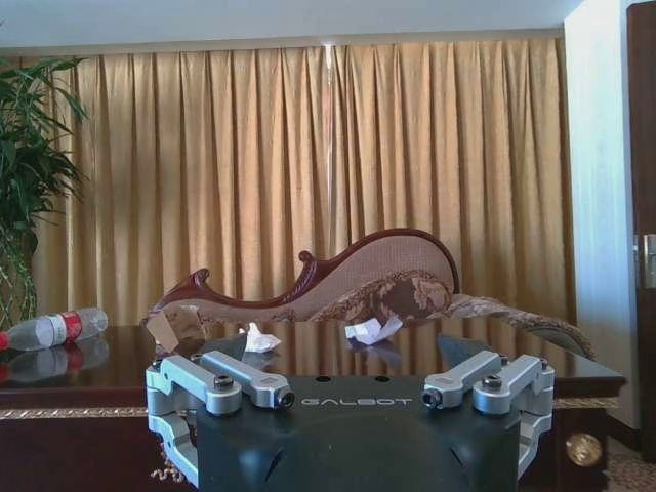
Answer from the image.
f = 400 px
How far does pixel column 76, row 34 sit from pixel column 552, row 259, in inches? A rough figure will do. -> I get 130 in.
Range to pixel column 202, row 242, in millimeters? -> I'd say 2713 mm.
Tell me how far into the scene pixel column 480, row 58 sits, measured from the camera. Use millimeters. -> 2740 mm from the camera.
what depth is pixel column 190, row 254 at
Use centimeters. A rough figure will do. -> Close to 275 cm.
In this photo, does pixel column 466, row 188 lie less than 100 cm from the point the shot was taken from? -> no
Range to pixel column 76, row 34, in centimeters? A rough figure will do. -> Maybe 234 cm.
